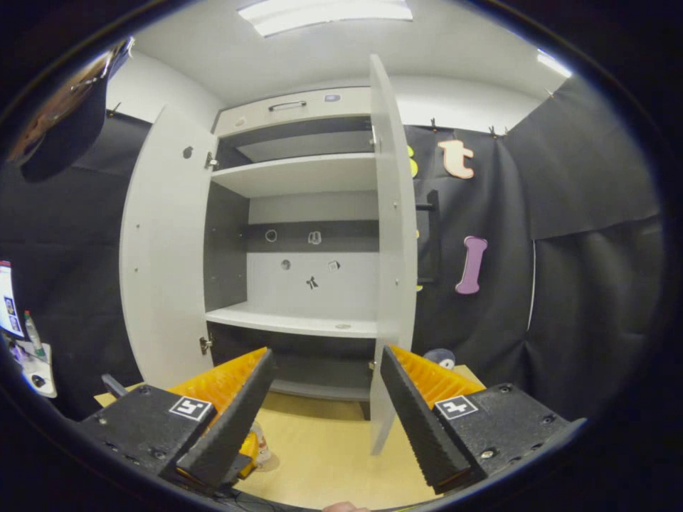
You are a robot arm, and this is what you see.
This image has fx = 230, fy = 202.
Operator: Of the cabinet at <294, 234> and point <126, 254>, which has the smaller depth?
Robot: Point <126, 254>.
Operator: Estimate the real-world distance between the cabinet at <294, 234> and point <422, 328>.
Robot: ~29.7 inches.
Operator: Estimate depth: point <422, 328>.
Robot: ~38.8 inches.
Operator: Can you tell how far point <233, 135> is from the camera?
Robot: ~22.0 inches.
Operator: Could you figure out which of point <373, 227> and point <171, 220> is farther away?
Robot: Point <373, 227>.
